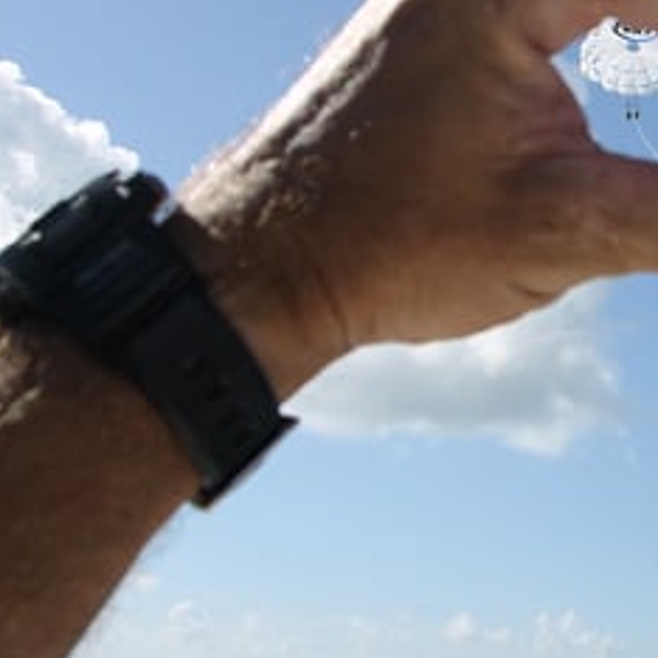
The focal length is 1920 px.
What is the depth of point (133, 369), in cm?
38.3
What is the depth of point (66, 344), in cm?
38.6
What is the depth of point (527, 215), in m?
0.446
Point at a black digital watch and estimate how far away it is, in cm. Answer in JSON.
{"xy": [136, 319], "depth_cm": 38.7}
